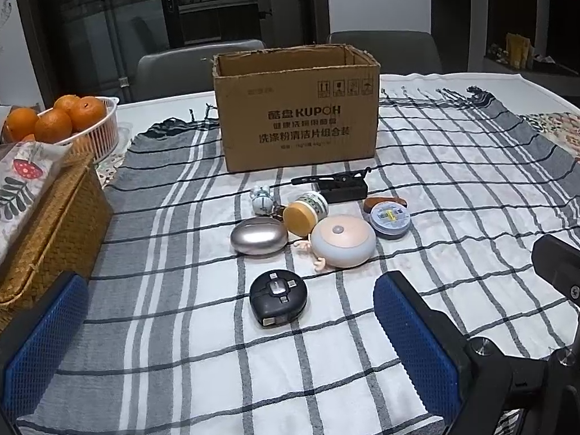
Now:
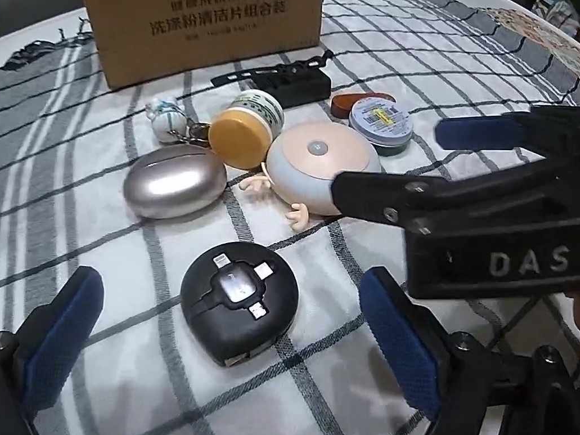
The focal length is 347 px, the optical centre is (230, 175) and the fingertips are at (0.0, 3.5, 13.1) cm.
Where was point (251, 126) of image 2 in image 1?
[305, 213]
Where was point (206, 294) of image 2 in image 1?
[261, 289]
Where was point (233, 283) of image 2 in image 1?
[276, 286]
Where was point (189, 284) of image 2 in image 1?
[254, 285]
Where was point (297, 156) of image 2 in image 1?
[326, 232]
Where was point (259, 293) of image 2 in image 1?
[286, 292]
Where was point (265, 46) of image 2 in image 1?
[334, 156]
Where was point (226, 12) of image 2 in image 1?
[309, 132]
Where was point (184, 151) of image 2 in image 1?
[267, 220]
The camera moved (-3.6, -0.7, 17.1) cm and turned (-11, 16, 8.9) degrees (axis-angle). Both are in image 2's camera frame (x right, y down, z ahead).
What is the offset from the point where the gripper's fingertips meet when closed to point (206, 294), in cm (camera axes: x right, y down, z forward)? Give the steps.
Match in image 1: (261, 289)
Lens distortion: small
With the camera's turn undone = (261, 289) rotated by (11, -16, -8.9) degrees = (176, 221)
Shift in y = 221 - 294 = -73 px
Pixels from centre = 221 - 175 = 46 px
Depth = (focal length * move down - pixels from centre * move ahead) / shift = (347 * (-0.7) - 46 * 17.1) / (-73) = (-242.9 - 786.6) / (-73) = -1029.5 / (-73) = 14.1 cm
Right of the camera ~ -1.0 cm
Down from the camera ~ 5.0 cm
From the fingertips = (right, down, depth) - fingertips = (-1.0, 5.0, 14.1) - (0.0, 3.5, 13.1) = (-1.0, 1.5, 1.0) cm
Between the fingers? maybe
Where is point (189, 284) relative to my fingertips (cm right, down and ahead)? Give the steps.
Match in image 1: (254, 285)
Lens distortion: small
With the camera's turn undone = (254, 285) rotated by (11, -16, -8.9) degrees = (168, 219)
Shift in y = 219 - 284 = -65 px
Pixels from centre = 219 - 175 = 44 px
Depth = (focal length * move down - pixels from centre * move ahead) / shift = (347 * (-0.7) - 44 * 17.1) / (-65) = (-242.9 - 752.4) / (-65) = -995.3 / (-65) = 15.3 cm
Right of the camera ~ -1.9 cm
Down from the camera ~ 5.0 cm
From the fingertips = (right, down, depth) - fingertips = (-1.9, 5.0, 15.3) - (0.0, 3.5, 13.1) = (-1.9, 1.5, 2.2) cm
Between the fingers? no
